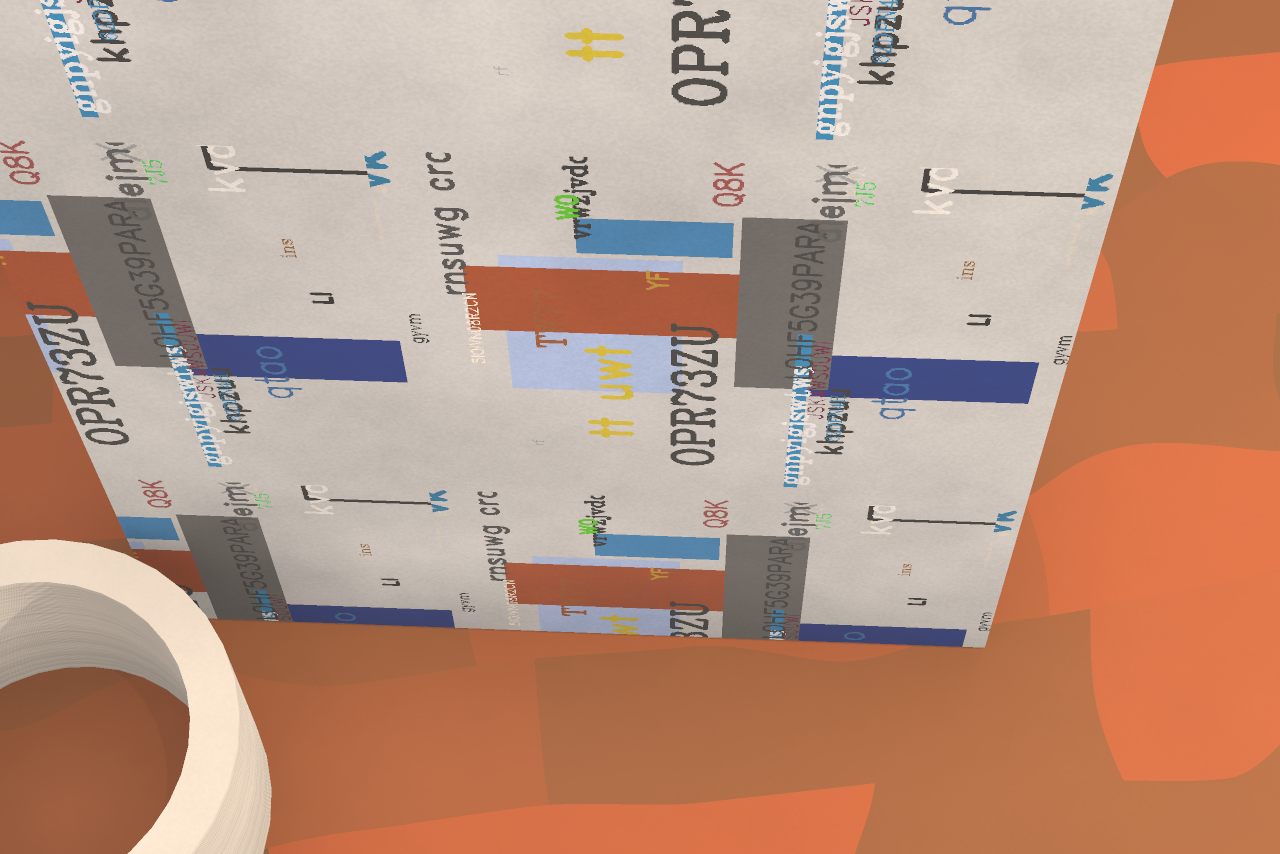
> Tell me how far it is between the spot at x=167, y=680 and the spot at x=791, y=564.
Options: 3.6cm | 7.5cm | 15.3cm | 31.4cm
15.3cm
> Tell me how far it is between the spot at x=95, y=132 and the spot at x=603, y=371.
Options: 22.7cm | 11.3cm
11.3cm
> Which is nearer to us in this shot, the spot at x=603, y=371 or the spot at x=933, y=609?
Options: the spot at x=603, y=371 | the spot at x=933, y=609
the spot at x=603, y=371
